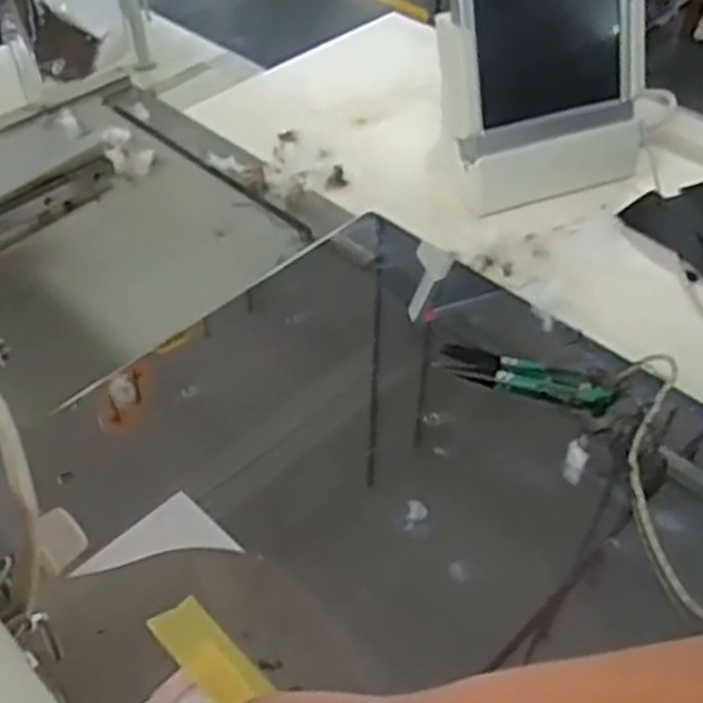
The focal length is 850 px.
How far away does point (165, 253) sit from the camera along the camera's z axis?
63.1 cm

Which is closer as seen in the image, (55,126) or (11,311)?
(11,311)

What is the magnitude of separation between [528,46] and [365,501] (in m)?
0.36

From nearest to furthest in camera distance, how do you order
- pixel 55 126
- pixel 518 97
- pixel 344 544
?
pixel 344 544 < pixel 518 97 < pixel 55 126

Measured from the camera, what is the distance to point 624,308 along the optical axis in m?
0.59

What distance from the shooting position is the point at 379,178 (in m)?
0.70

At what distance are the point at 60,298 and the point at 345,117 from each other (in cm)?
32.3

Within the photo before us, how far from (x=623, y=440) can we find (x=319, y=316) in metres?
0.21

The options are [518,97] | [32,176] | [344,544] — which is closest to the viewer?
[344,544]

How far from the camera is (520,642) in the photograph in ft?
1.36

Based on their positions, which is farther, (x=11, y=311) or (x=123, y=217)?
(x=123, y=217)

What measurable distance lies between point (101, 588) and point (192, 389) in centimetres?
13.6

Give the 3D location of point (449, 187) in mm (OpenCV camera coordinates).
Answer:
(79, -133, 682)

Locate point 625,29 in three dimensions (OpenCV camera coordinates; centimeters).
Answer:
(21.0, -24.6, 64.0)

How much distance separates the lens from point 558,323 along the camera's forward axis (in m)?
0.56

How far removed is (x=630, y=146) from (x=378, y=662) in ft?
1.54

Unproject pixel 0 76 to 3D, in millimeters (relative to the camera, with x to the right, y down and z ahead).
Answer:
(-426, -334, 1016)

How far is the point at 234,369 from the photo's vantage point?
0.53m

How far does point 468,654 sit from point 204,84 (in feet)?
2.54

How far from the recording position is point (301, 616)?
42.0 centimetres

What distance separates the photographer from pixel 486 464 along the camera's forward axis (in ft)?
1.60

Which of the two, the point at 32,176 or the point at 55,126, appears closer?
the point at 32,176

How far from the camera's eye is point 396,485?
473 millimetres
